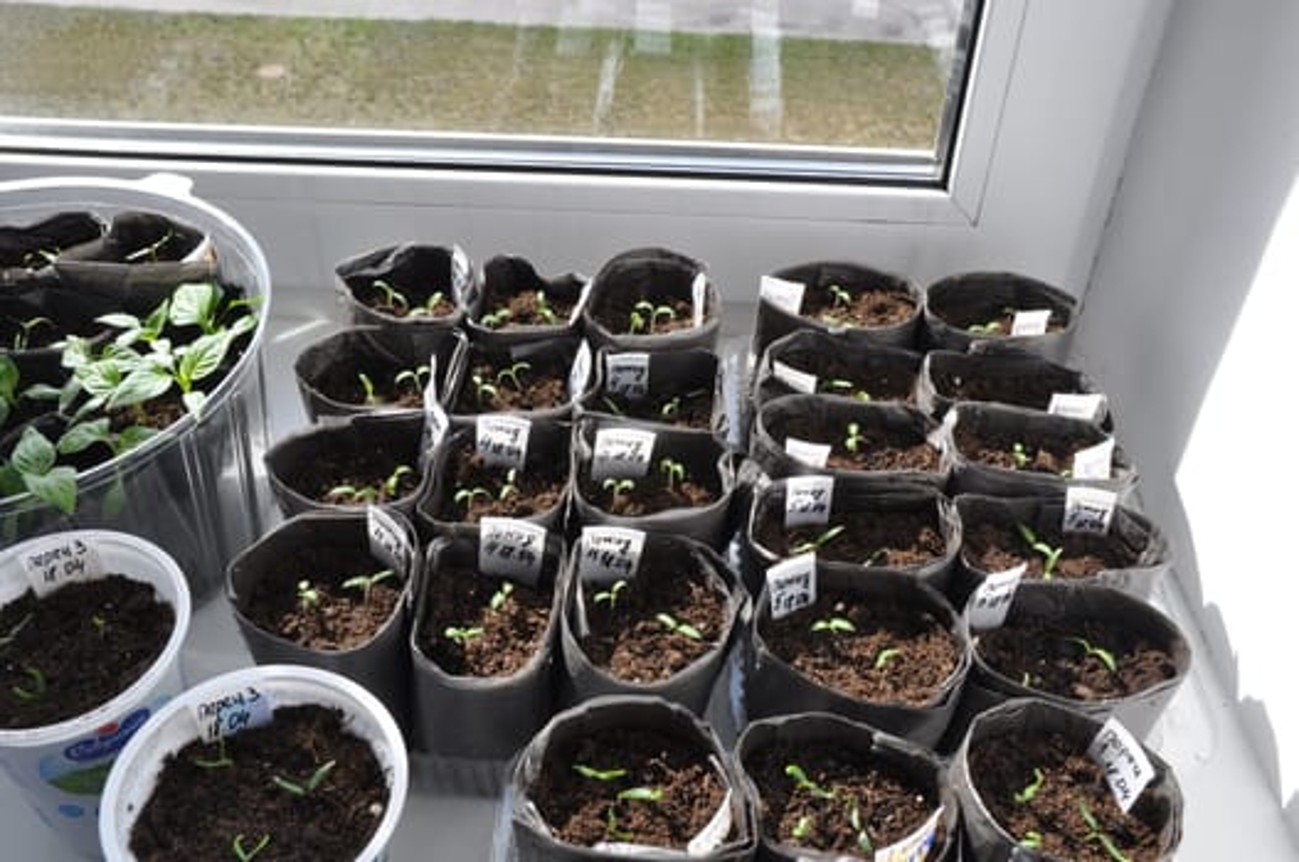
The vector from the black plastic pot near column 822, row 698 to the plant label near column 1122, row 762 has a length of 10.7 centimetres.
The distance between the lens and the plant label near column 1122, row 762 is 60.3 centimetres.
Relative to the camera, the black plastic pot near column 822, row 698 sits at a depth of 61.9 centimetres.
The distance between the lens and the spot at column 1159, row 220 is 76.0 centimetres.
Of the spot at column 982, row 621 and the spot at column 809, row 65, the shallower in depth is the spot at column 982, row 621.
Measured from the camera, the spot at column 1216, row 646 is 70.4 centimetres away.
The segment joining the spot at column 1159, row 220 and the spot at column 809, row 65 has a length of 17.6 centimetres.
